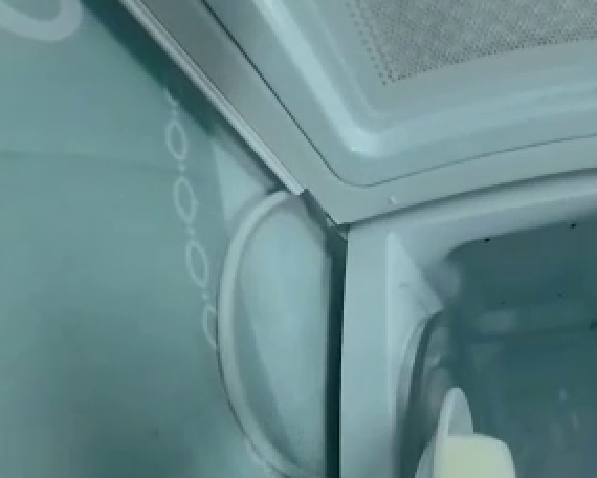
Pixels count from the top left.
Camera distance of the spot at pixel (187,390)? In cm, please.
11.6

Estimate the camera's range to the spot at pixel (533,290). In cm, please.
25.9

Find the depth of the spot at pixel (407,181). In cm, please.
16.8

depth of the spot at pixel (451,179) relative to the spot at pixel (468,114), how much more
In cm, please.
2.4

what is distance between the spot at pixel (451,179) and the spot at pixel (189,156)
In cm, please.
12.5

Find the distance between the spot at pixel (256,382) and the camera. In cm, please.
14.0

